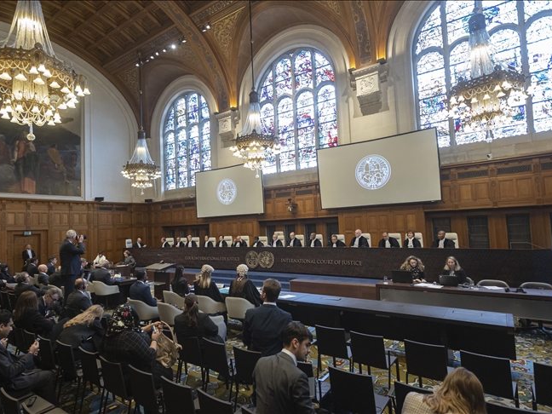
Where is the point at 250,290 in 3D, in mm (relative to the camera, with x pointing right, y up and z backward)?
(-425, -1339, -5207)

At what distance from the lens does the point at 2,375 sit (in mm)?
2567

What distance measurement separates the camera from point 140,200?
16.5 meters

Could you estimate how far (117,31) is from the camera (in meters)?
13.2

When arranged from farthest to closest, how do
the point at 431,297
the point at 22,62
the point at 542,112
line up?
1. the point at 542,112
2. the point at 431,297
3. the point at 22,62

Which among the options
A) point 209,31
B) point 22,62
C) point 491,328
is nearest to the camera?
point 491,328

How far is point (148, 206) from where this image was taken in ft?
54.9

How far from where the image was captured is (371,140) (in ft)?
34.6

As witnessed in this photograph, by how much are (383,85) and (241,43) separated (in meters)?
5.63

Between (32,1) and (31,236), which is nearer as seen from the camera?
(32,1)

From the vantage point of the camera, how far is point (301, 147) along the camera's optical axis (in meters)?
12.5

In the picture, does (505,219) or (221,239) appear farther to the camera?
(221,239)

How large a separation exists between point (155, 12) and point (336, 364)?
13.5m

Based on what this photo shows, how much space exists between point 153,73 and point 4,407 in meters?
15.7

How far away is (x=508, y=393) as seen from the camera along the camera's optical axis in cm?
265

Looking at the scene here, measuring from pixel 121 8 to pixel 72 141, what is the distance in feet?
19.5

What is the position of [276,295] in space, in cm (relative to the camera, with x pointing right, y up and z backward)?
(0, -87, -325)

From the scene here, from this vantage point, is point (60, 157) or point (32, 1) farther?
point (60, 157)

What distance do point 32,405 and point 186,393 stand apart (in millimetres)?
1510

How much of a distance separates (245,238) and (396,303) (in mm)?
8951

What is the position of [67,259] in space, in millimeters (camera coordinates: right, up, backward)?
(-3547, -893, -5394)

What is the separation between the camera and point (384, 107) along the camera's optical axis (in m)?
10.7

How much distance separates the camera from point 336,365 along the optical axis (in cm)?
414
